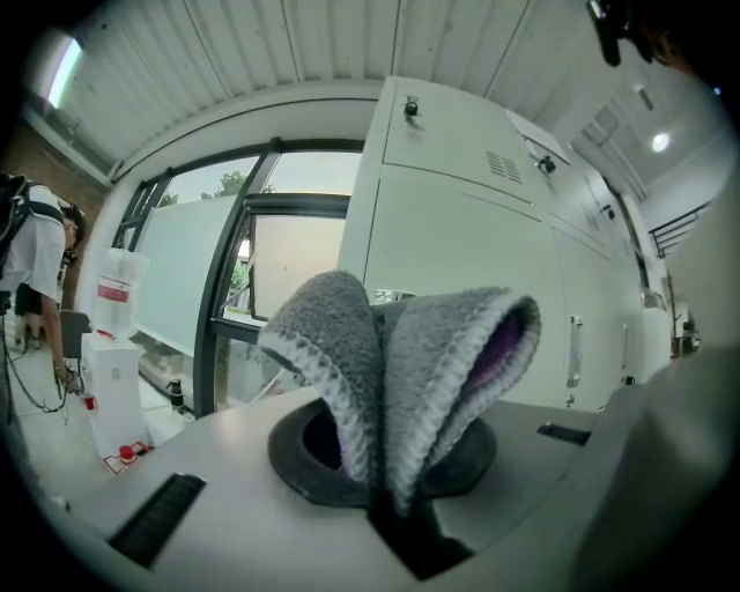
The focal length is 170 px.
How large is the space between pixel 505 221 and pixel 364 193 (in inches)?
7.63

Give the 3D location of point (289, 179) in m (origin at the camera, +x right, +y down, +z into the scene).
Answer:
(-0.660, -0.906, 1.160)

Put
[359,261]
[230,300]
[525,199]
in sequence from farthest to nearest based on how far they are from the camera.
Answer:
[230,300], [525,199], [359,261]

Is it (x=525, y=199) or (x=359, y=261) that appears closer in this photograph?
(x=359, y=261)

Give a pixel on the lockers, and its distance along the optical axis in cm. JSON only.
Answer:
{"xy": [463, 267], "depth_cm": 18.0}

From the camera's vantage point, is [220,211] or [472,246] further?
[220,211]

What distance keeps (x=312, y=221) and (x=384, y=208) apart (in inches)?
40.40

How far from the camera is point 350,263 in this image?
176mm

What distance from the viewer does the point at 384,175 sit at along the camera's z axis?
201mm

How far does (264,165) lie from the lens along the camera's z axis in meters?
1.062

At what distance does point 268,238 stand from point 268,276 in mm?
268

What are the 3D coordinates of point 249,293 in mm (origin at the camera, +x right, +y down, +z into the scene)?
(-934, -7, 1156)

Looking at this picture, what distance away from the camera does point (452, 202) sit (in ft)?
0.646

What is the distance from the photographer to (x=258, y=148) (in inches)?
44.86

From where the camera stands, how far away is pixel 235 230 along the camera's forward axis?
947 millimetres

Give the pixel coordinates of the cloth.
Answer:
(398, 371)

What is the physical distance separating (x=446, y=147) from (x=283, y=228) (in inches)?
44.61

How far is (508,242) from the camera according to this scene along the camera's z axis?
0.190 m

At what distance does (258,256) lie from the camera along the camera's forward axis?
1105 mm
